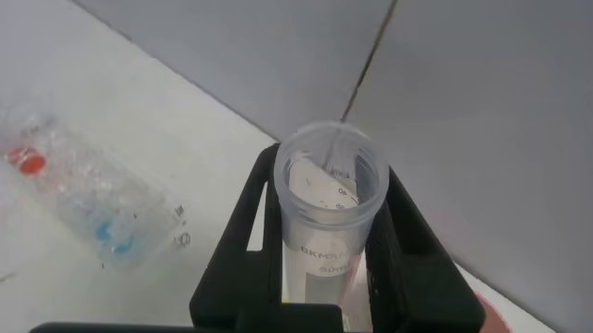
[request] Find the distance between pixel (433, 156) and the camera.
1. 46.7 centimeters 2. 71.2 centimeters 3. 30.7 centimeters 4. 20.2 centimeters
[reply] 3.
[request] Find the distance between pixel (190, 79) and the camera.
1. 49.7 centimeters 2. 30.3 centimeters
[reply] 1.
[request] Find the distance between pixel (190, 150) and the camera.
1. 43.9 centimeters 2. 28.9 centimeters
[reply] 1.
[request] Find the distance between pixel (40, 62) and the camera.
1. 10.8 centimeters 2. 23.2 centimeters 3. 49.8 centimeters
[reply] 3.
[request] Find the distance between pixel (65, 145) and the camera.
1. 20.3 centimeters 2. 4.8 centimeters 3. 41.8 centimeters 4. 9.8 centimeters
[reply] 3.
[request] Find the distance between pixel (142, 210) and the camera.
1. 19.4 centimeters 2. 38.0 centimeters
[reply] 2.
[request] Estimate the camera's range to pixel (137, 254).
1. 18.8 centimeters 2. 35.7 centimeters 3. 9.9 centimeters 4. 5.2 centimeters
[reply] 2.
